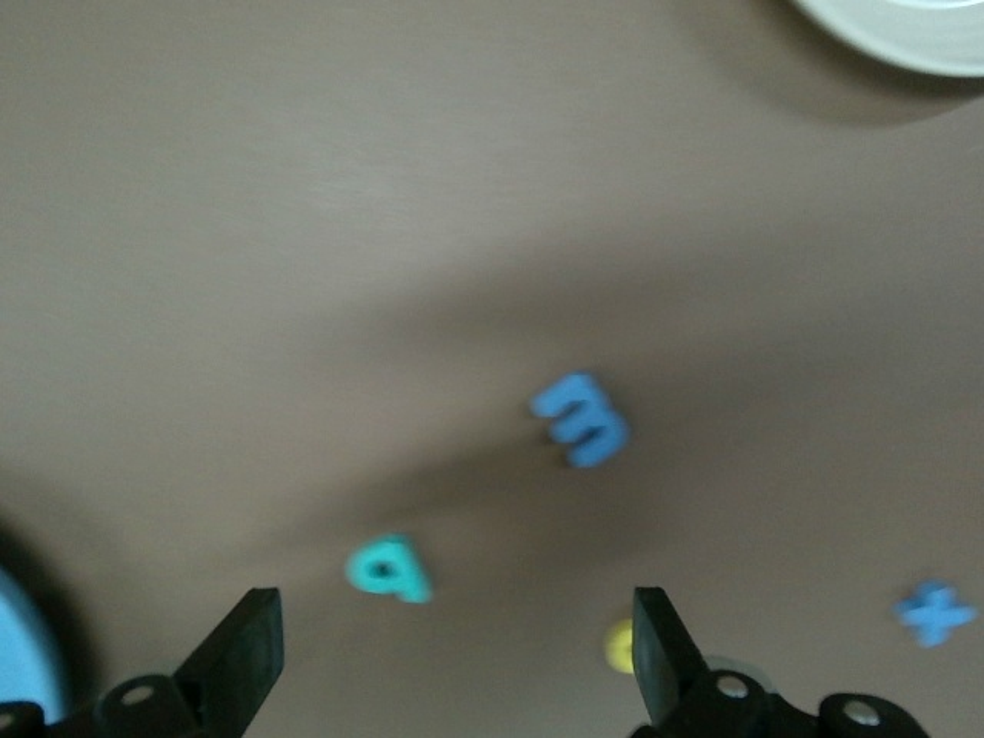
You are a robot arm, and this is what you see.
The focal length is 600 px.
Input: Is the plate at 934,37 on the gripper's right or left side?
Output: Looks like right.
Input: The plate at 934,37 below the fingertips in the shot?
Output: No.
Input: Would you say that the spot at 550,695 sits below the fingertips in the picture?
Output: Yes.
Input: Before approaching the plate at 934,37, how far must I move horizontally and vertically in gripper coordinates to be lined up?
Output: Shift 0.168 metres to the right and 0.180 metres up.
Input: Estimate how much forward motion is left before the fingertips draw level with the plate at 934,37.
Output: 0.067 metres from the fingertips.
